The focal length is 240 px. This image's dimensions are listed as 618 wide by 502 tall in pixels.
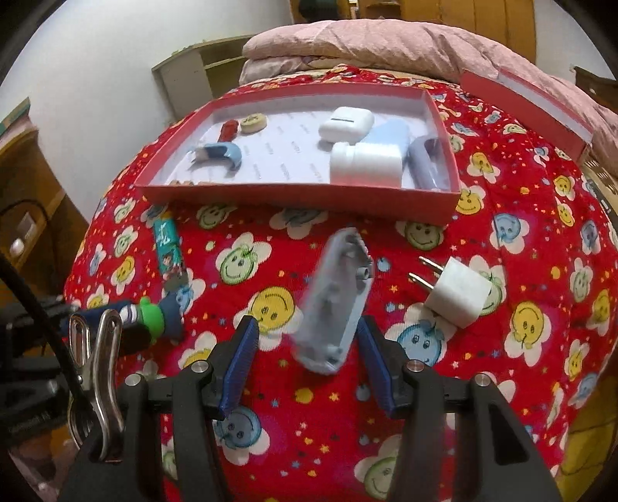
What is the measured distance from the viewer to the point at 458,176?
120 mm

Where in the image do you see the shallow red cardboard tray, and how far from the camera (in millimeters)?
(301, 195), 149 millimeters

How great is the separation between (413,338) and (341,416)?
0.056 meters

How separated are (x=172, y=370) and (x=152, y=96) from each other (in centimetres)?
165.2

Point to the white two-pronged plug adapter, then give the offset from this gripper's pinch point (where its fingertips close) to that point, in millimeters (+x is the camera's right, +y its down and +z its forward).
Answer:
(460, 294), offset (71, -20, -32)

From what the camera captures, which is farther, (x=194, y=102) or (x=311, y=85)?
(x=194, y=102)

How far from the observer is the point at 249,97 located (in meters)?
0.249

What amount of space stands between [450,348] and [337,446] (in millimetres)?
79

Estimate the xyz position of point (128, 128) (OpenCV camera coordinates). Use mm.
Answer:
(-1060, -768, 933)

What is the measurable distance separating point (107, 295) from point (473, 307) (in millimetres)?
287

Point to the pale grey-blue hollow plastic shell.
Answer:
(332, 301)

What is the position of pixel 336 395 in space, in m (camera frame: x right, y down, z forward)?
(0.014, 0.069, 0.107)

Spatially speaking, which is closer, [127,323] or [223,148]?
[127,323]

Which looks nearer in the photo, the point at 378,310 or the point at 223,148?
the point at 378,310

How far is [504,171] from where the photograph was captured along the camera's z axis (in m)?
0.149

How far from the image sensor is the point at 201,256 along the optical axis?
16.6 cm

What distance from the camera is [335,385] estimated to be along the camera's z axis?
0.358ft

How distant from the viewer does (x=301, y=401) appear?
0.107m

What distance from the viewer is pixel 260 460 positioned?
9.2 centimetres

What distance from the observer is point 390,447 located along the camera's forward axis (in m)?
0.087
